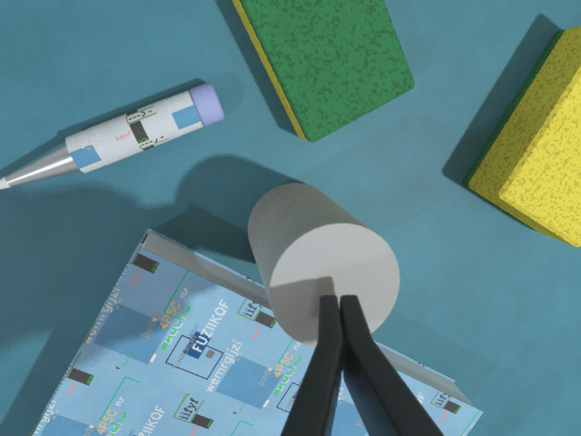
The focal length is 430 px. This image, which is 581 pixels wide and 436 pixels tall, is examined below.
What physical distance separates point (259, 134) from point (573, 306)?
244 millimetres

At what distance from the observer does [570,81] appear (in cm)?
21.3

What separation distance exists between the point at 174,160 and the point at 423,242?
15.1cm

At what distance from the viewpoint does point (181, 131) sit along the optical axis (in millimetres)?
202

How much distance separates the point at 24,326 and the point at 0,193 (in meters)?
0.07

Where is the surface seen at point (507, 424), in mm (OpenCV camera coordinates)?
(156, 149, 312)

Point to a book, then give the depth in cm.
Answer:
(206, 360), 21.7 cm

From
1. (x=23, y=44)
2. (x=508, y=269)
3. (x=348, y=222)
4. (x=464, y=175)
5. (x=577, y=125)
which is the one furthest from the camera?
(x=508, y=269)

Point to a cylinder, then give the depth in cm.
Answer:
(318, 259), 16.0 cm

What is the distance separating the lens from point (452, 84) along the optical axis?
238mm

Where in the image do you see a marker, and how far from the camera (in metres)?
[123,136], 0.195 metres

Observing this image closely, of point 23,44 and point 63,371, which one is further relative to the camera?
point 63,371

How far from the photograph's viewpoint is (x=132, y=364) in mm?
210

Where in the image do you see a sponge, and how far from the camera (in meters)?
(328, 58), 0.197 meters

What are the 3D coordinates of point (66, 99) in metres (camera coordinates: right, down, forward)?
(-0.105, -0.056, 0.203)

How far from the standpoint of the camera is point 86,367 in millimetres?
205

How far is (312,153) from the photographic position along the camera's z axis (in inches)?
9.16

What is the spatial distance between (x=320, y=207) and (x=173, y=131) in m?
0.08

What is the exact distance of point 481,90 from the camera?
0.794 ft

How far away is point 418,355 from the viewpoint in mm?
281

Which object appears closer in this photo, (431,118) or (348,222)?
(348,222)
